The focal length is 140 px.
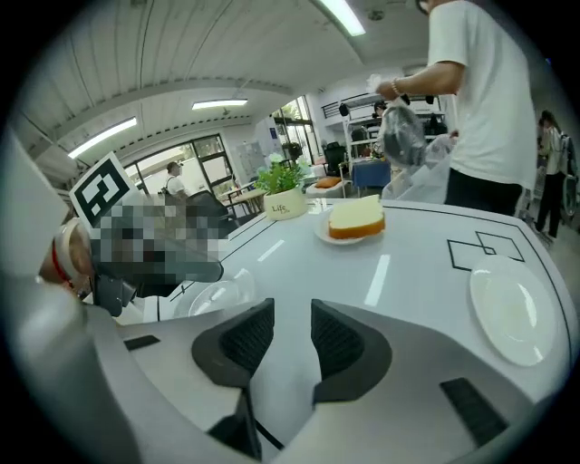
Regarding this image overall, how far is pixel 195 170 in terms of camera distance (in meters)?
3.244

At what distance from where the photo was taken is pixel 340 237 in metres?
0.221

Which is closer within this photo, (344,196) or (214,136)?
(344,196)

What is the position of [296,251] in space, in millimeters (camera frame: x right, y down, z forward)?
(8, 32, 252)

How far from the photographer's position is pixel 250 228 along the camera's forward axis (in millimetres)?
414

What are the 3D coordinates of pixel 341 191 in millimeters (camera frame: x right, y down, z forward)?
(944, -822, 2495)

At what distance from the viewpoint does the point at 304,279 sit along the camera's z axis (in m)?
0.191

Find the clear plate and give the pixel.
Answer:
(214, 294)

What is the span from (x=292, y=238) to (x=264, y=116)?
16.651ft

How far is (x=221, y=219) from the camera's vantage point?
4.333 ft

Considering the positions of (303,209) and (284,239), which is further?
(303,209)

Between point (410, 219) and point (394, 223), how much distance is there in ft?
0.132

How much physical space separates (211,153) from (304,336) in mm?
4877

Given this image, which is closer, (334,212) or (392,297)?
(392,297)

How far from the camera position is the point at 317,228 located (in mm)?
272

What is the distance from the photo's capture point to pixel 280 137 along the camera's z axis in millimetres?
4712

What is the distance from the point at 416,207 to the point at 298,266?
312 mm

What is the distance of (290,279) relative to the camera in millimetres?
198
